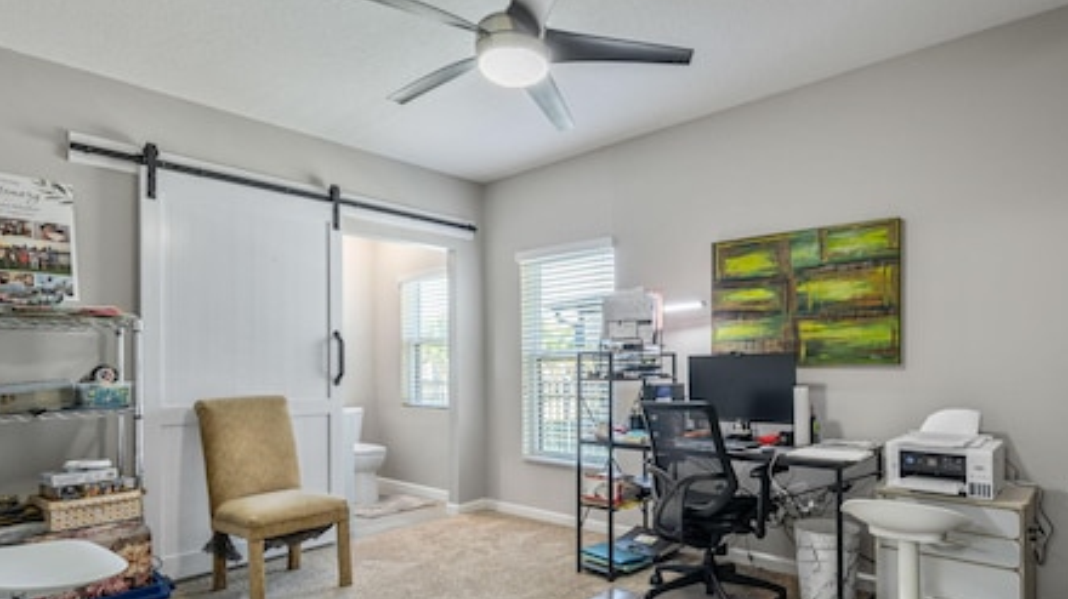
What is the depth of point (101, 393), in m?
2.930
